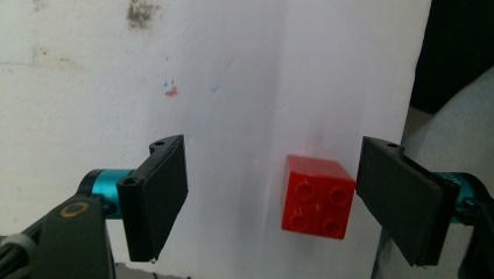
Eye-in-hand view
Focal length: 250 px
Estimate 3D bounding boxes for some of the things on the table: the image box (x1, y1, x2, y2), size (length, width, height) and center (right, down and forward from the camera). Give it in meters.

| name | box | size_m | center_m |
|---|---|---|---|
| red toy block | [282, 155, 355, 239] | [0.033, 0.032, 0.043] | [0.035, 0.028, 0.139] |

